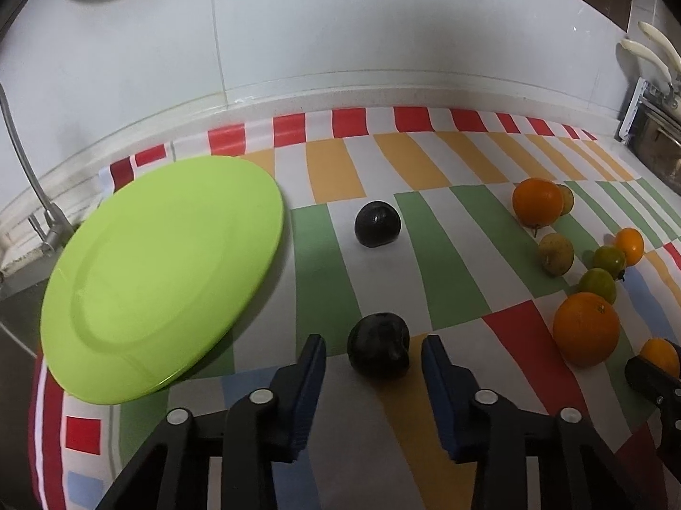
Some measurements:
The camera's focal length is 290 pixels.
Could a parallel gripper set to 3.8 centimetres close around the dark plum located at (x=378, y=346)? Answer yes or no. Yes
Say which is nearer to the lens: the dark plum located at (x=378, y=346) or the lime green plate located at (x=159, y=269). The dark plum
